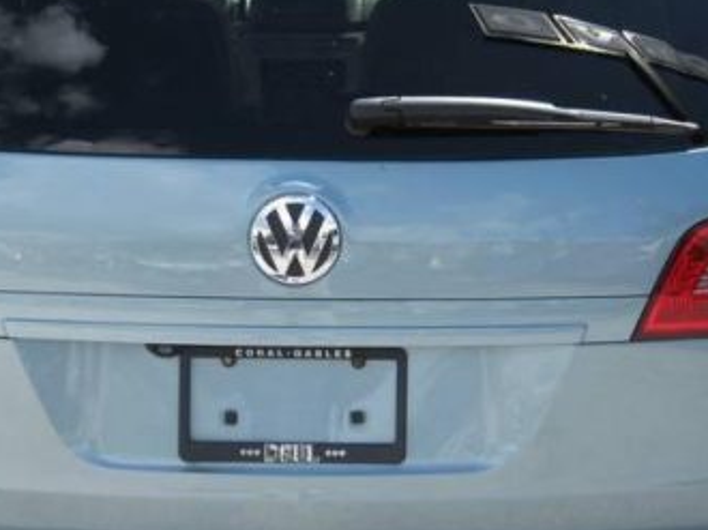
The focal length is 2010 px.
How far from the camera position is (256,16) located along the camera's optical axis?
416cm

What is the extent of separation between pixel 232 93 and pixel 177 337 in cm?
40

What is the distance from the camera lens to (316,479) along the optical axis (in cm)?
313

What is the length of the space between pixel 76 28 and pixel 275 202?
0.45 metres

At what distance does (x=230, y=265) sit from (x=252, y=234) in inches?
2.2

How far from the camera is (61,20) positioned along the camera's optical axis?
3215 mm

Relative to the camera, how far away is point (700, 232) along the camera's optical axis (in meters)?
3.18

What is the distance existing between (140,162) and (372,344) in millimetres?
458

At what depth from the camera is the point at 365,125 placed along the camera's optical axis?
311 centimetres

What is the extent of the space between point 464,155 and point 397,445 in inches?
18.3

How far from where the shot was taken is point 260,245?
3.08 m

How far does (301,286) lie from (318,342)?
0.30ft

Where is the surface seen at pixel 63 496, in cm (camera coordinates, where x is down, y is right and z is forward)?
(36, -46, 316)

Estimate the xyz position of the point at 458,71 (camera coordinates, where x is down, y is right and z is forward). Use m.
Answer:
(-0.31, 0.17, 3.20)

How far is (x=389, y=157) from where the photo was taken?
312 cm

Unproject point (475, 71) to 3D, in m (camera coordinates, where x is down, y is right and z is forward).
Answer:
(-0.31, 0.19, 3.20)

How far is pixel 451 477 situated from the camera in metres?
3.15

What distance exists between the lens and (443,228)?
3088 mm
